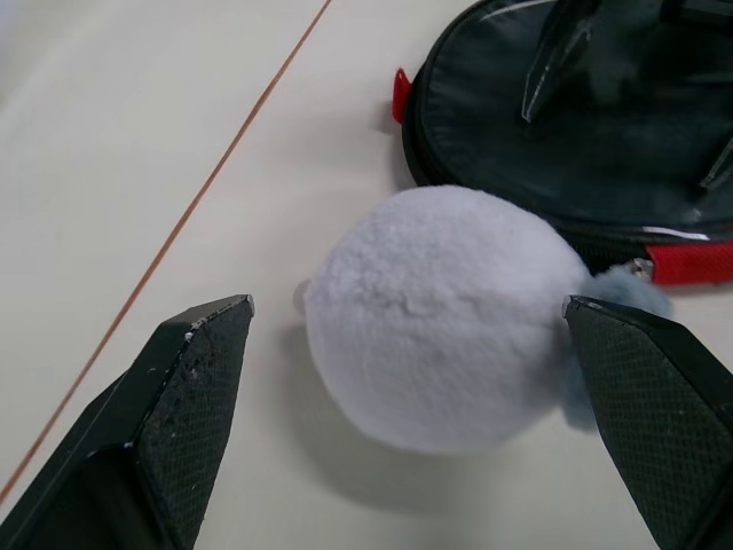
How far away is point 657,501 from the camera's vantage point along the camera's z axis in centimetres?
6.8

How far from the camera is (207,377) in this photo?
0.244ft

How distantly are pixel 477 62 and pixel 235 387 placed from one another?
0.661 ft

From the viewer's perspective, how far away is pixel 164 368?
0.06m

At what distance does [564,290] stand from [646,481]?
0.04m

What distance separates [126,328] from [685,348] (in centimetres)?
19.2

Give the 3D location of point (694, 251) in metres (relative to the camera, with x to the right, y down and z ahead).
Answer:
(0.115, -0.009, 0.158)

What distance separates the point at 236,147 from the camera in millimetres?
237

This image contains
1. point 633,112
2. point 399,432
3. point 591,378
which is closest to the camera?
point 591,378

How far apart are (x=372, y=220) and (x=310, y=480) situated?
80 mm

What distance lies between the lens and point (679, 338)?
70 millimetres

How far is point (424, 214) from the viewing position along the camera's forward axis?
0.11 m

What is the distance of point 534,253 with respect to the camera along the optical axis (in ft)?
0.34

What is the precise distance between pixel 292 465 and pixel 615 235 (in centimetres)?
13.7

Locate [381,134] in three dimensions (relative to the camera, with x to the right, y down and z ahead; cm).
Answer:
(0.8, -7.1, 22.4)

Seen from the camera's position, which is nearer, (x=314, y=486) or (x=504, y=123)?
(x=314, y=486)

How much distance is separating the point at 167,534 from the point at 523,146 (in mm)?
187

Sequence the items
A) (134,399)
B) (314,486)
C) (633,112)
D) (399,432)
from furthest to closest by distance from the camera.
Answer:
1. (633,112)
2. (314,486)
3. (399,432)
4. (134,399)

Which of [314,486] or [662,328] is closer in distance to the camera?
[662,328]

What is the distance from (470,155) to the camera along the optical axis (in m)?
0.20

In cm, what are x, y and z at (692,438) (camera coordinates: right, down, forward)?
(4.4, 2.2, 6.1)

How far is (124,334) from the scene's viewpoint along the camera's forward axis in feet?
0.61

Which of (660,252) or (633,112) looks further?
(633,112)
